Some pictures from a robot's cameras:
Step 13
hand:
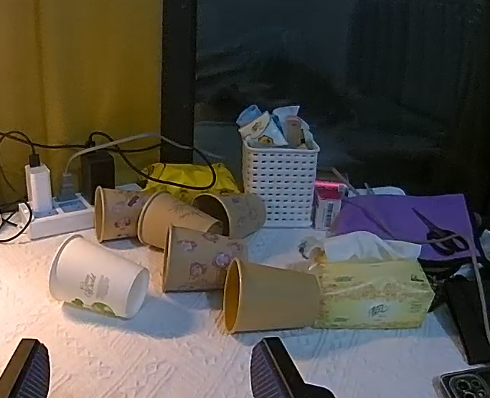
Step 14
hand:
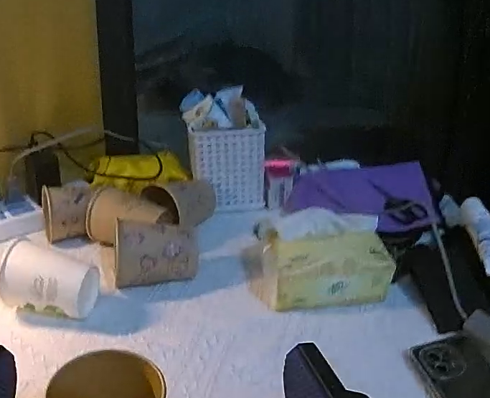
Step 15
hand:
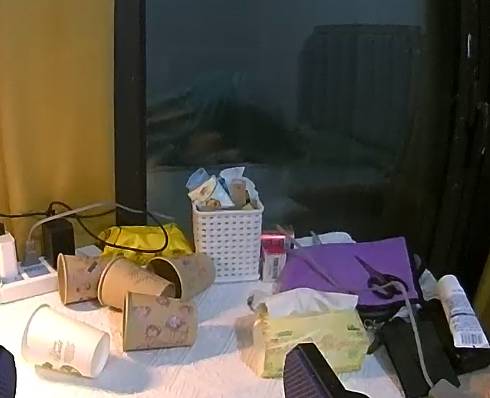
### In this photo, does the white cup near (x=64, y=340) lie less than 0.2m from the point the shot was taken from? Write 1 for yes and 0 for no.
0

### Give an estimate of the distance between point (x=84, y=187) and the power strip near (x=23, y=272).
My estimate is 0.159m.

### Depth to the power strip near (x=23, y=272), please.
Looks like 0.580m.

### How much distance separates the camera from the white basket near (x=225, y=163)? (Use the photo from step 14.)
I'd say 0.580m.

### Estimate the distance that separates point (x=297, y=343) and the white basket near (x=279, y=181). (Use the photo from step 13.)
roughly 0.252m

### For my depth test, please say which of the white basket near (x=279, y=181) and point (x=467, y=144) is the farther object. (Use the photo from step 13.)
I'd go with point (x=467, y=144).

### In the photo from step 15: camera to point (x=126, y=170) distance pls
I'd say 0.683m.

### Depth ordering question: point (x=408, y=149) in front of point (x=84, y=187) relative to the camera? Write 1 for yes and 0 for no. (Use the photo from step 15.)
0

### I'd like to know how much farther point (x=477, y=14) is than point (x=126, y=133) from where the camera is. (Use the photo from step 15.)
Estimated 0.237m.

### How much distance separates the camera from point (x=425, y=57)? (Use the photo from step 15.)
It's about 1.079m away.

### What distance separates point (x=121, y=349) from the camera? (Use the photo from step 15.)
It's 0.485m away.

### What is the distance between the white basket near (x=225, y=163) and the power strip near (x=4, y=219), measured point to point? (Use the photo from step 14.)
Somewhere around 0.301m.

